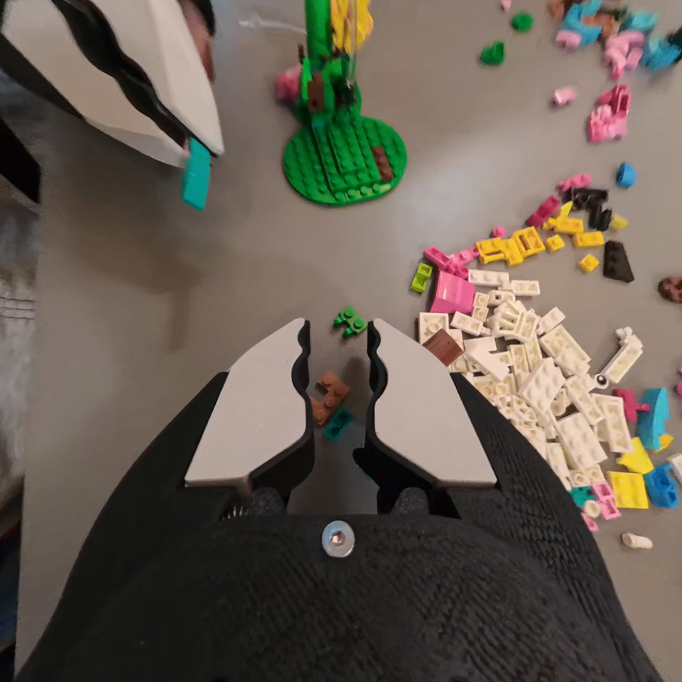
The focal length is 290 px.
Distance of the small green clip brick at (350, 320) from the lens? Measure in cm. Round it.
16 centimetres
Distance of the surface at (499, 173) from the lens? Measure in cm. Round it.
19 centimetres
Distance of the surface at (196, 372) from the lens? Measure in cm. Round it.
15 centimetres
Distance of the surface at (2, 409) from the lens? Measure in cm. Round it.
17 centimetres
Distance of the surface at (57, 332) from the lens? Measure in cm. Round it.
15 centimetres
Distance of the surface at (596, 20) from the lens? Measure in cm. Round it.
22 centimetres
